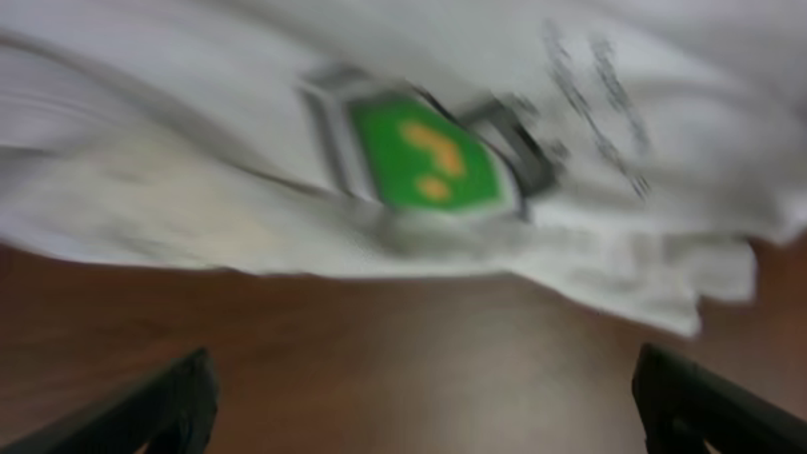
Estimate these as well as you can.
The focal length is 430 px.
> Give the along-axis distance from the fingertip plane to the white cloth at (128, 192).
9.3cm.
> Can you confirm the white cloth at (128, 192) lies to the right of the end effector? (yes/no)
No.
